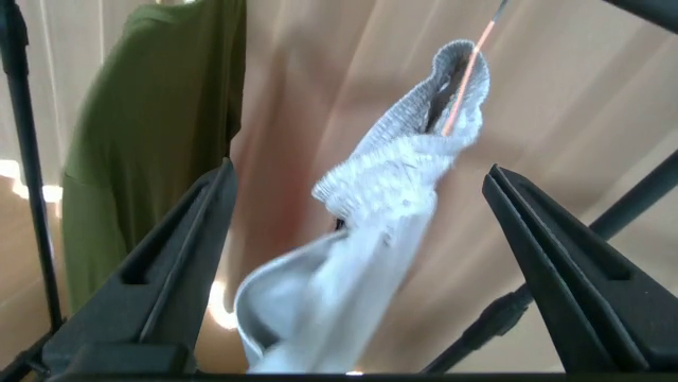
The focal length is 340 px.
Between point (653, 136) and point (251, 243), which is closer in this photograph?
point (653, 136)

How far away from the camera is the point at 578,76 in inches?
20.93

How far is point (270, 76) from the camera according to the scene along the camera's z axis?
0.661 m

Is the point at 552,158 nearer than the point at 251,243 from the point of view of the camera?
Yes

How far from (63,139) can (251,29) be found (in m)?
0.712

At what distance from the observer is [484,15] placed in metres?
0.514

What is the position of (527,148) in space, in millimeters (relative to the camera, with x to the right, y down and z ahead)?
(344, -78, 623)

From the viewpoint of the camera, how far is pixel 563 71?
1.750 feet

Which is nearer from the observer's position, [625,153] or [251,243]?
[625,153]

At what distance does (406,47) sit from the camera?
0.568m

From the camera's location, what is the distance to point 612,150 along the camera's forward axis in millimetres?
591

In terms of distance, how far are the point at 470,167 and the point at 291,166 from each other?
0.378 m

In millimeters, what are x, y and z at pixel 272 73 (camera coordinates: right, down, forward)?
(-124, -223, 655)

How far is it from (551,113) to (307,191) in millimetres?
506

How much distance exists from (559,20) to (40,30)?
99.3 cm

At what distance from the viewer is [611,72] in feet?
1.690

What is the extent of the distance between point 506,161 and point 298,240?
1.763 ft

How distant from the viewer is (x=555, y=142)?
602mm

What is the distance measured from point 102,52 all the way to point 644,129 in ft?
3.438

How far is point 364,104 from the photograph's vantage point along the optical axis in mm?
651

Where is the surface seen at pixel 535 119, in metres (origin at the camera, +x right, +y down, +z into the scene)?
(0.339, -0.123, 0.587)
